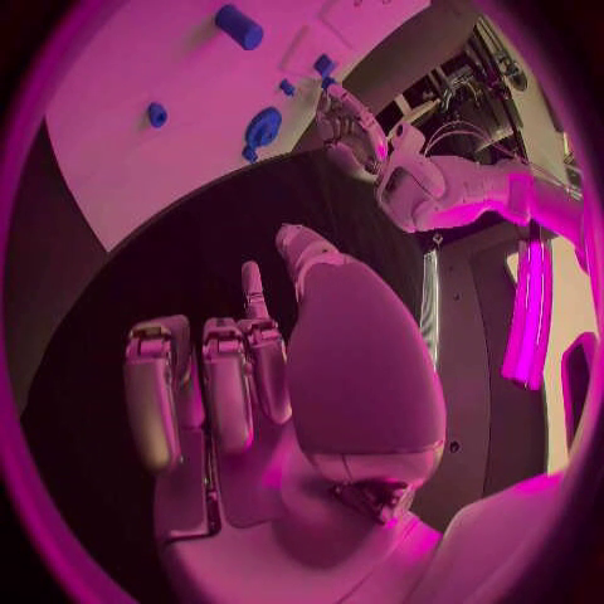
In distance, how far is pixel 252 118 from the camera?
170 mm

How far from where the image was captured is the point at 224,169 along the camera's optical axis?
0.730 feet

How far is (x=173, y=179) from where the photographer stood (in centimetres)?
15.0

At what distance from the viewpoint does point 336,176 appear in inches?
40.41

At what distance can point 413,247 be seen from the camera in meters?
1.874

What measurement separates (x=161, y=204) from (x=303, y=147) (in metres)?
0.357

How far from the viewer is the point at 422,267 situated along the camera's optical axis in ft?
6.550

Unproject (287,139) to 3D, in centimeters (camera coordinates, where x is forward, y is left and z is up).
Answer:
(28.0, 2.1, 26.2)

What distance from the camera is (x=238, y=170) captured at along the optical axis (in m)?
0.258

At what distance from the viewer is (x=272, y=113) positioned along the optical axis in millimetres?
173

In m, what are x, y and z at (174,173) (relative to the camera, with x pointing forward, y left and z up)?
(0.145, 0.145, 0.121)

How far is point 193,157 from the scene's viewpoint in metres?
0.151

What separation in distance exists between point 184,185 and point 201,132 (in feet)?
0.233

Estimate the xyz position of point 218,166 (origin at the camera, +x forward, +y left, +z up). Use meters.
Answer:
(0.206, 0.119, 0.162)
